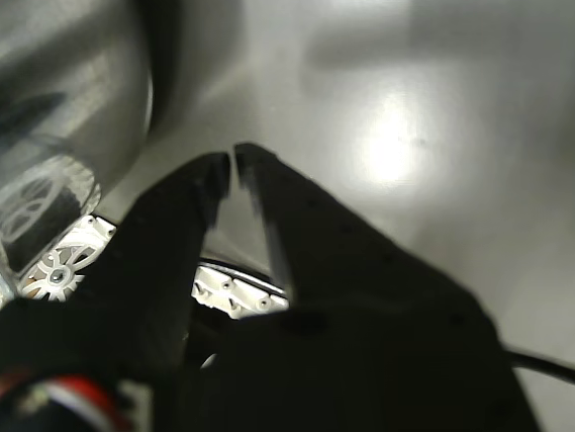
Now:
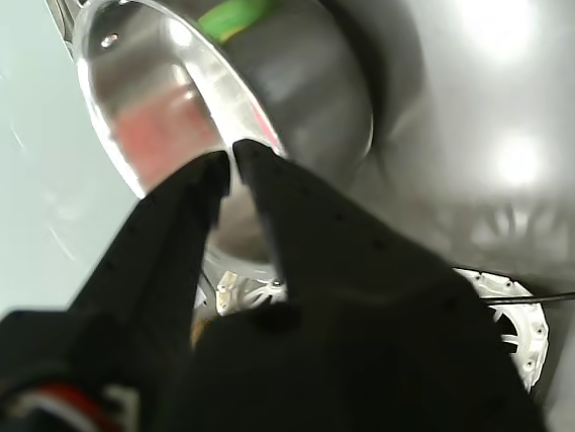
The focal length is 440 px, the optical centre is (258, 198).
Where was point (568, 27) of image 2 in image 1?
out of view
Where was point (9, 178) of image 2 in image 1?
out of view
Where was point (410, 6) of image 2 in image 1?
out of view
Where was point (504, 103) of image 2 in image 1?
[378, 89]
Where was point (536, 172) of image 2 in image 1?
[416, 206]
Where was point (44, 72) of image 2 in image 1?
out of view
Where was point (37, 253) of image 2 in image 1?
out of view
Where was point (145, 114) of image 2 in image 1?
out of view
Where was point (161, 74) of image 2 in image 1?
out of view
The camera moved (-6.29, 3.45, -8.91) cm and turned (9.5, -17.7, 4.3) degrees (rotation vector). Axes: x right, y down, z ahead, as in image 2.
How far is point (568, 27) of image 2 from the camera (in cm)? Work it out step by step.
Same point in image 1: out of view, so can't triangulate
Estimated depth ≈ 14.8 cm
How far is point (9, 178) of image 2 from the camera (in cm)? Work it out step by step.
Same point in image 1: out of view, so can't triangulate
Estimated depth ≈ 49.7 cm
